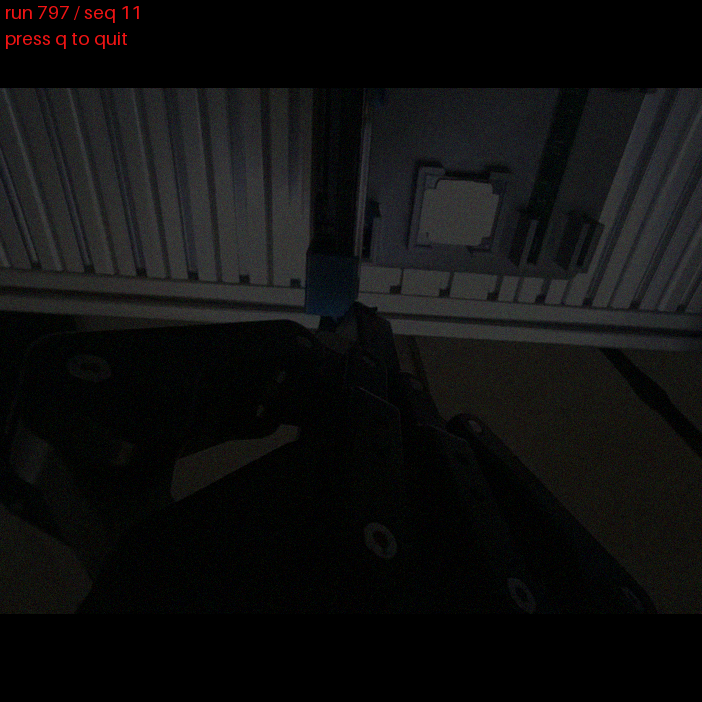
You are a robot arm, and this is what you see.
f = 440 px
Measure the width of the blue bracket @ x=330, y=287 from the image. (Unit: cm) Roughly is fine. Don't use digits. two centimetres
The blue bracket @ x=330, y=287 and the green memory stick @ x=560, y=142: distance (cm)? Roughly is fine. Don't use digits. twenty centimetres
